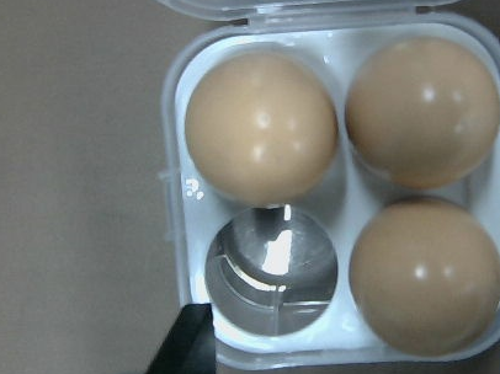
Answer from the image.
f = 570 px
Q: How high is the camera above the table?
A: 20 cm
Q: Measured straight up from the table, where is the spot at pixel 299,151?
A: 6 cm
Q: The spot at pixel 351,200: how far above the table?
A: 3 cm
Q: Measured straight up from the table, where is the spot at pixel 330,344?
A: 3 cm
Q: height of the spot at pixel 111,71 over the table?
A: 0 cm
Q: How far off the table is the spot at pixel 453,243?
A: 5 cm
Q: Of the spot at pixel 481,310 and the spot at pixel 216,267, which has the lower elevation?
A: the spot at pixel 216,267
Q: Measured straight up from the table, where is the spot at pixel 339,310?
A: 3 cm
